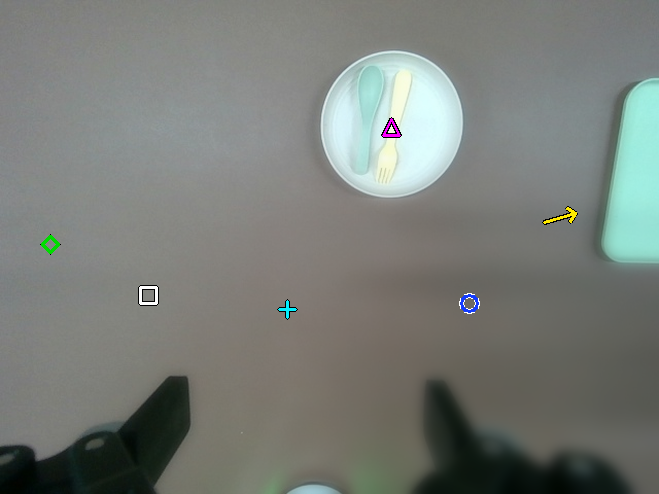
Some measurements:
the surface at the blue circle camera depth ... 0.632 m
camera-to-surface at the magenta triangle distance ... 0.575 m
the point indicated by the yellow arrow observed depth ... 0.604 m
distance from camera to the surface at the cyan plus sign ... 0.637 m
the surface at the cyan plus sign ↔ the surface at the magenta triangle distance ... 0.320 m
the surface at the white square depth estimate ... 0.635 m
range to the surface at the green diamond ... 0.619 m
